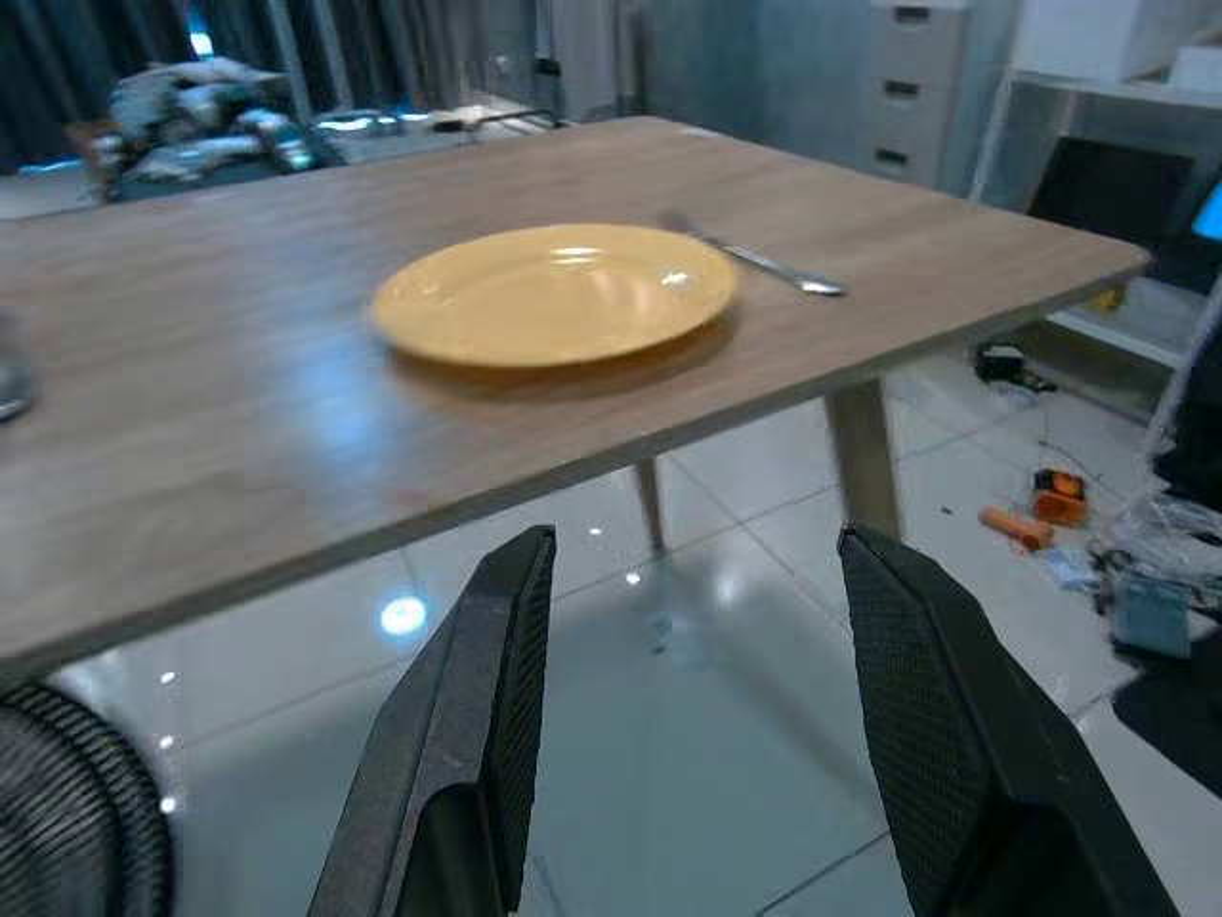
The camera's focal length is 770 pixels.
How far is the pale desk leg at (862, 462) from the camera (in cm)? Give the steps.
Real size: about 3.8 cm
Opposite edges: (838, 467), (891, 458)
Size in the image = sqrt((891 - 838)^2 + (467 - 458)^2) = 54 px
Depth = focal length * real size / size in the image = 770 * 3.8 / 54 = 54.2 cm
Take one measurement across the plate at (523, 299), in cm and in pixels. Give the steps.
Real size: about 19.5 cm
Opposite edges: (372, 316), (733, 276)
Size in the image = sqrt((733 - 372)^2 + (316 - 276)^2) = 363 px
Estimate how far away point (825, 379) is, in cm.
35.6
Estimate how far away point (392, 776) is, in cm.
6.6
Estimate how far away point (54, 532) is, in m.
0.292
